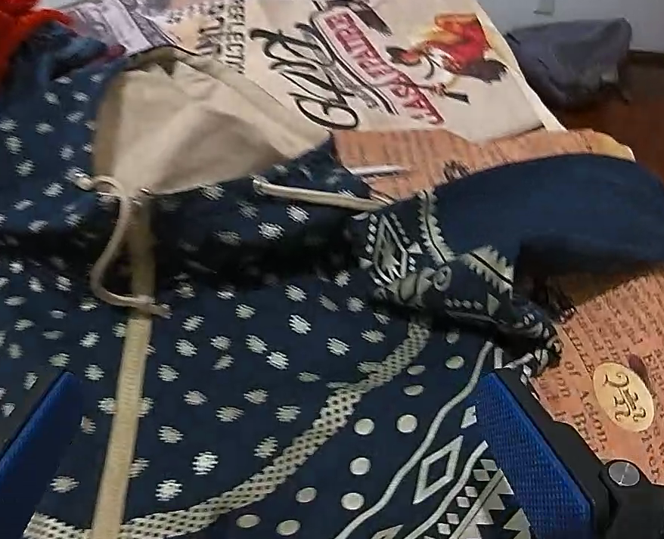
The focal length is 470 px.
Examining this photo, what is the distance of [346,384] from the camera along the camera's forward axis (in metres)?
0.216

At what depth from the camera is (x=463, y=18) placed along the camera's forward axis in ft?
1.950

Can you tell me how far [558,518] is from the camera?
0.074m

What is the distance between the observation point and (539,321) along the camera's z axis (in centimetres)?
18.7

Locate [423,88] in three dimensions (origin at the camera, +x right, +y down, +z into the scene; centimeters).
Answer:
(10.8, -20.4, 49.8)

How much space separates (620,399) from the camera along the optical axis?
17.6 cm

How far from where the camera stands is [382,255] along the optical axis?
26.4cm

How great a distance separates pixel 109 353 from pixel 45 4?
4.872ft

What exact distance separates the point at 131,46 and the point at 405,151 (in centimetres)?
43.6

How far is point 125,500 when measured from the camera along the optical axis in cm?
17.6

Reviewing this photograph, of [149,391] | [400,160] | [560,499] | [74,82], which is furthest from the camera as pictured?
[400,160]

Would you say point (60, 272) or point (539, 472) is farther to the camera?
point (60, 272)

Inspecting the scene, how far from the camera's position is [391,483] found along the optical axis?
164mm

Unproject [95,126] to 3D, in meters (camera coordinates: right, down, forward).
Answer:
(-0.159, -0.097, 0.278)

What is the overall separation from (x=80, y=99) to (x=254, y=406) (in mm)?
246

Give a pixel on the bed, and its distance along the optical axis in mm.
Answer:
[660,370], 183 mm

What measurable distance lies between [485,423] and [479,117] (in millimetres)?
431

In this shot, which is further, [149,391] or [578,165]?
[578,165]
